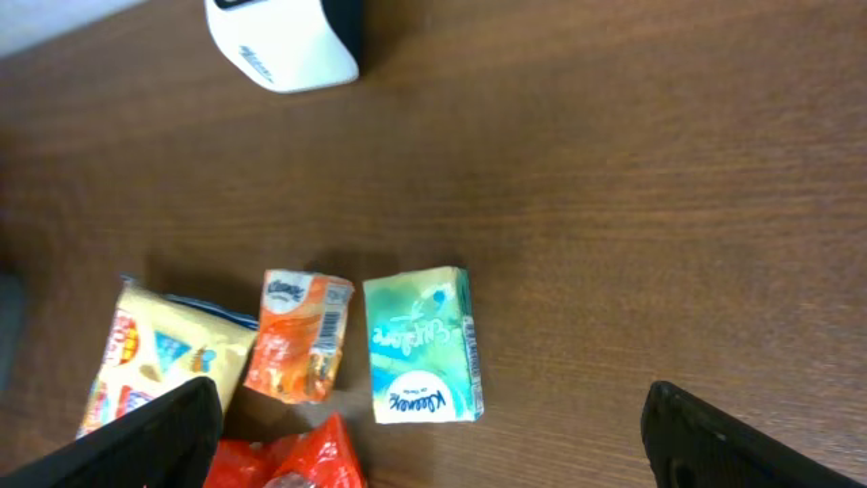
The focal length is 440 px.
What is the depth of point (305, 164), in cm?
30.9
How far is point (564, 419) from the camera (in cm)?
20.9
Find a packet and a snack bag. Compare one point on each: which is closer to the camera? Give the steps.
Packet: at (426, 378), depth: about 21.0 cm
Snack bag: at (305, 298), depth: about 24.6 cm
Comparison: 21.0 < 24.6
Closer: packet
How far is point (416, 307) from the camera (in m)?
0.219
